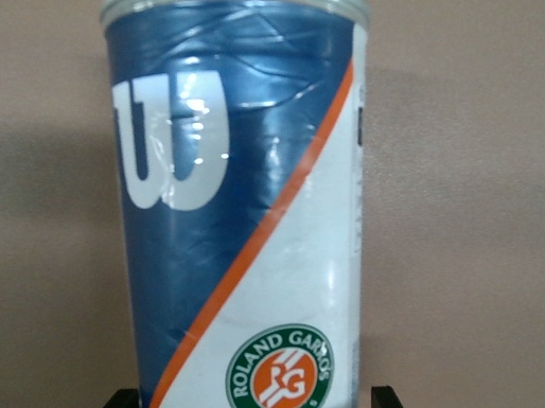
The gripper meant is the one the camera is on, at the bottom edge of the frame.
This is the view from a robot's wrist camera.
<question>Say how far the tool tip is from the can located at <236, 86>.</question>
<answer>Something like 119 mm.</answer>
